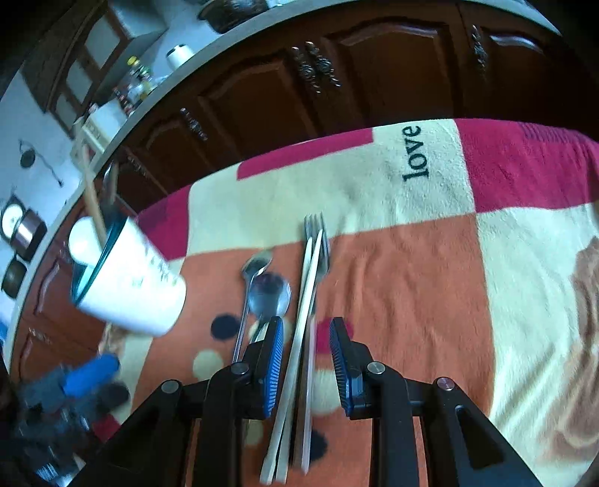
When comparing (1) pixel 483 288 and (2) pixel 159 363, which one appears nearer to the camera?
(1) pixel 483 288

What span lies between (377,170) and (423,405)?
0.186 m

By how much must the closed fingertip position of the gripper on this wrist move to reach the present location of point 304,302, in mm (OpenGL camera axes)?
(1, 10, -38)

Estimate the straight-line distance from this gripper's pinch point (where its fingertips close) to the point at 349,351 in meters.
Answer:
0.045

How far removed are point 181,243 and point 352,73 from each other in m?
0.528

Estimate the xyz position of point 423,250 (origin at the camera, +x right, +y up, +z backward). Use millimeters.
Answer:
(95, 13, -161)

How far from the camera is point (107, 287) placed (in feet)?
0.514

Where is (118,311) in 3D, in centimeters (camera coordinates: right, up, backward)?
(-18.4, -4.5, -17.6)

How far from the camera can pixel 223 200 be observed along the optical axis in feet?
0.874

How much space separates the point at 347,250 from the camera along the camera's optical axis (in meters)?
0.192

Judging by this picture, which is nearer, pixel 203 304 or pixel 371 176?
pixel 371 176

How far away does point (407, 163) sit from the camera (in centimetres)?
17.4

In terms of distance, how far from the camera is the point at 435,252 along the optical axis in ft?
0.512

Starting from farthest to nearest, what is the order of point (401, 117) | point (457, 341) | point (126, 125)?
point (126, 125), point (401, 117), point (457, 341)

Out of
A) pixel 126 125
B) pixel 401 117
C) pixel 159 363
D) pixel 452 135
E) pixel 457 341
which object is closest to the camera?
pixel 457 341

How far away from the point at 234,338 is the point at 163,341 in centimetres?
11.3

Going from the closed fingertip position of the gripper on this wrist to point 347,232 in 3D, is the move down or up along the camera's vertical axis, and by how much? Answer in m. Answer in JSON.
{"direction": "up", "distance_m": 0.066}

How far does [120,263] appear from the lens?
0.166 m

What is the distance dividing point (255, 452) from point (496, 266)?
0.224 metres

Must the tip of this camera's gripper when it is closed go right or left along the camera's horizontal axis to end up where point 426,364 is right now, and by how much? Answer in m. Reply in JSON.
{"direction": "right", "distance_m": 0.078}

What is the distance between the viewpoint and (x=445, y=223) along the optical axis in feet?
0.523

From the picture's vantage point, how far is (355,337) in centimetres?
15.1

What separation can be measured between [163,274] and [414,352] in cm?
24.8

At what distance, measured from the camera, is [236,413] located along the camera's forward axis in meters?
0.058

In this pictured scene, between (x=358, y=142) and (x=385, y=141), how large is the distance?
0.087 feet

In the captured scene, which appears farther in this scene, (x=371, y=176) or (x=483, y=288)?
(x=371, y=176)

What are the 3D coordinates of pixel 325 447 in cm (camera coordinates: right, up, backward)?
(1.6, -11.6, -11.5)
